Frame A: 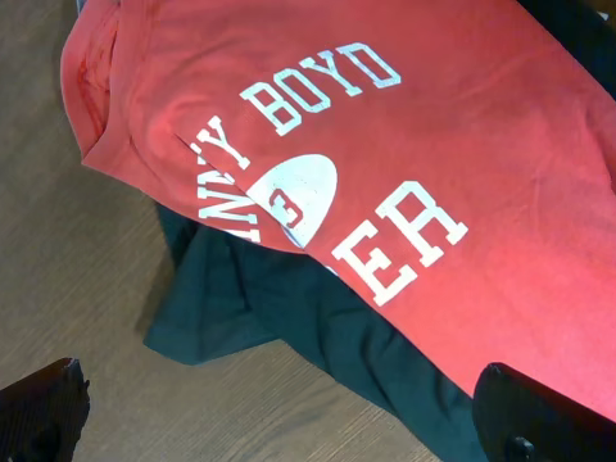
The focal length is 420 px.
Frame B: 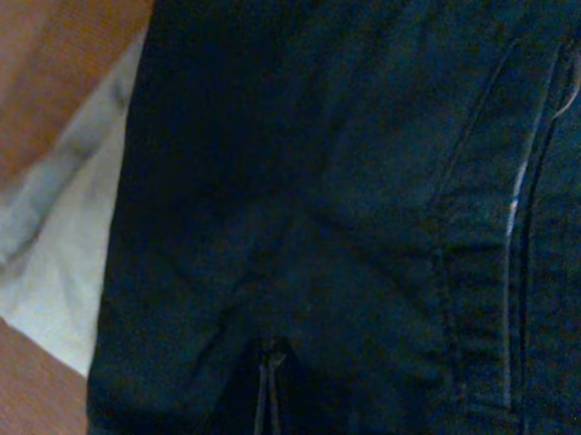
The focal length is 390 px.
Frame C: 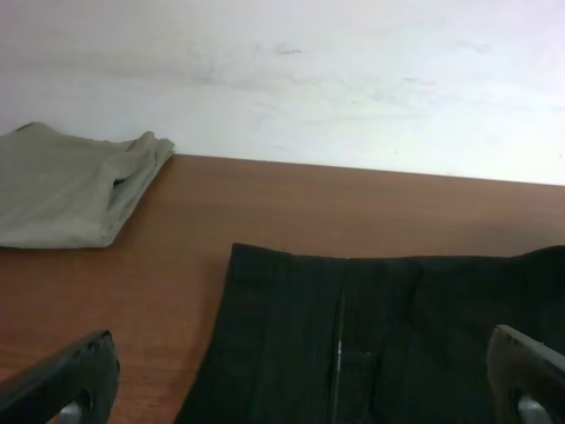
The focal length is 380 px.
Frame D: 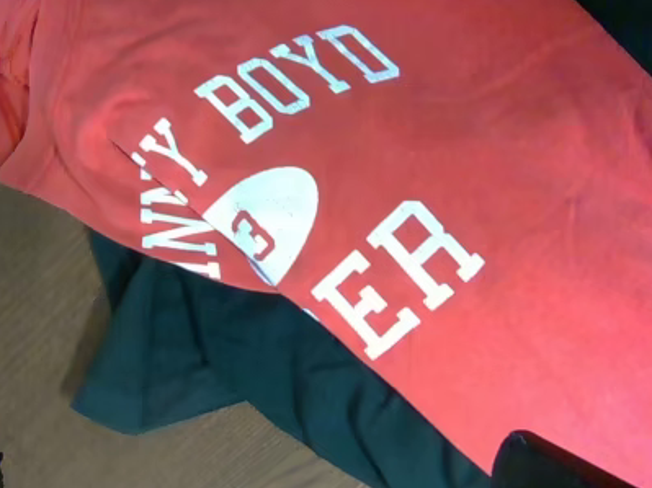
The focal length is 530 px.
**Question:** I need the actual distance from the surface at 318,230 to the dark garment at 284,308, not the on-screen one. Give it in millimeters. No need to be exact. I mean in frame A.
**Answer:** About 64 mm apart.

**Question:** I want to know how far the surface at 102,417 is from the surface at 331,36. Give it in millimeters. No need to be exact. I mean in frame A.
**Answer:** Looks like 334 mm.

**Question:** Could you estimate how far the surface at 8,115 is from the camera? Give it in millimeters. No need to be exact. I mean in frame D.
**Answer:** About 298 mm from the camera.

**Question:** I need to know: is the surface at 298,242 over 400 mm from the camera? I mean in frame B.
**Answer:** No.

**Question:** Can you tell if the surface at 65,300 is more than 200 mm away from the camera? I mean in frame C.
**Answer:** Yes.

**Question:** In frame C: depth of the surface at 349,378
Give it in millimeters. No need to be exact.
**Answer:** Looks like 282 mm.

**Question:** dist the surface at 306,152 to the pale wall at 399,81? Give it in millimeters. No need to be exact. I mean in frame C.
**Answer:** 177 mm or so.

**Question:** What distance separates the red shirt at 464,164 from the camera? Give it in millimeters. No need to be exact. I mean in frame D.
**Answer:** Close to 285 mm.

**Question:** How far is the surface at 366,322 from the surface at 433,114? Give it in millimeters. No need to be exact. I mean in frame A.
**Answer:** I get 147 mm.

